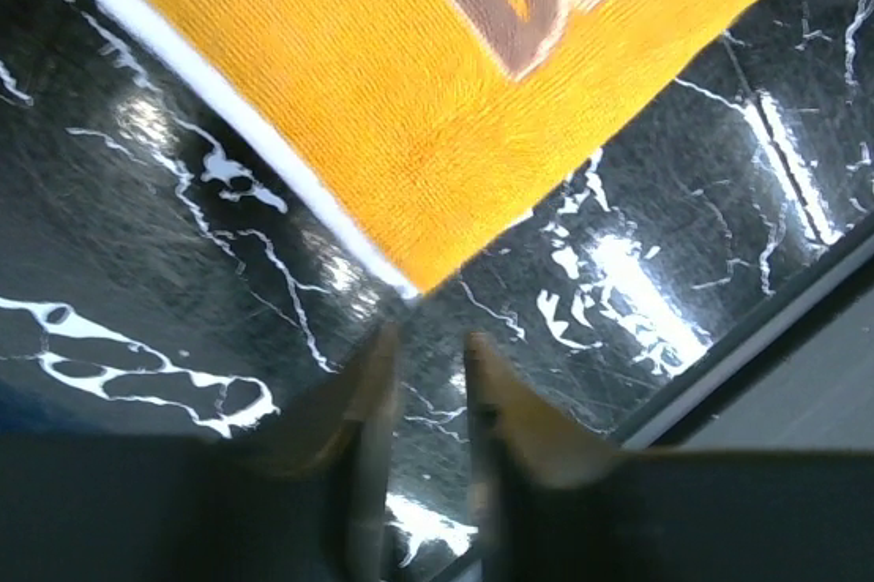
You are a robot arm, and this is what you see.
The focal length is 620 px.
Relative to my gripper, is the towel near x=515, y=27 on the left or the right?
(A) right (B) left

(A)

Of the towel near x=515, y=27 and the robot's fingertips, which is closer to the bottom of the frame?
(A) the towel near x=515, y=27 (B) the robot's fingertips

(B)

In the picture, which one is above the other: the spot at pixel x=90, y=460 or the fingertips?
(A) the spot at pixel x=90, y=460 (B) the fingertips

(B)

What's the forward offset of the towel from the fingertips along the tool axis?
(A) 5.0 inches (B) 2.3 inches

(B)

